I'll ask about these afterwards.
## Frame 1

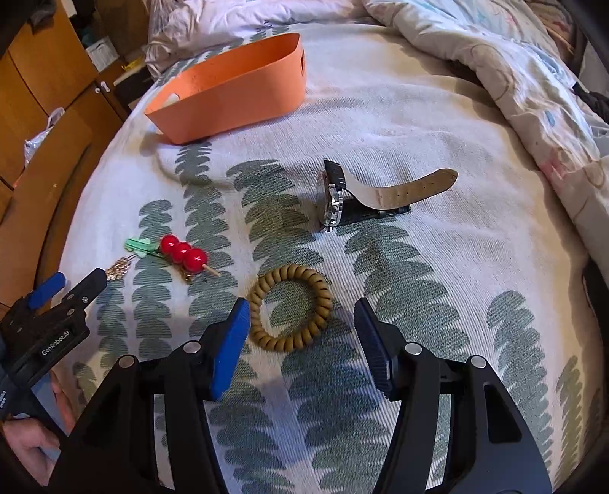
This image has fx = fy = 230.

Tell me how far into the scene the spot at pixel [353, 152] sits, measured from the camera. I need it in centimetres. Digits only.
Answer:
17.5
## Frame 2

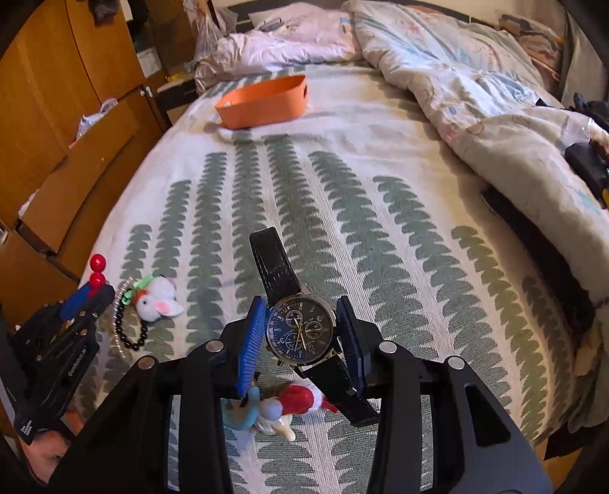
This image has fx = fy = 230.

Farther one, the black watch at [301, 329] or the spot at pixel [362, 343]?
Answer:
black watch at [301, 329]
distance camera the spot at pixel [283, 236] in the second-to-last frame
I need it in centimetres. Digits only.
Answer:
16.6
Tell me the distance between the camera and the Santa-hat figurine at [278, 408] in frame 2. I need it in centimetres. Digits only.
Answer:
11.1
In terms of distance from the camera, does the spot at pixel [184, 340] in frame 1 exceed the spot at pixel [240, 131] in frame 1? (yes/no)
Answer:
No.
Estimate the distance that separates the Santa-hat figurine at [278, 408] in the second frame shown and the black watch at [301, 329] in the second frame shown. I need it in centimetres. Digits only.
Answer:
5.4
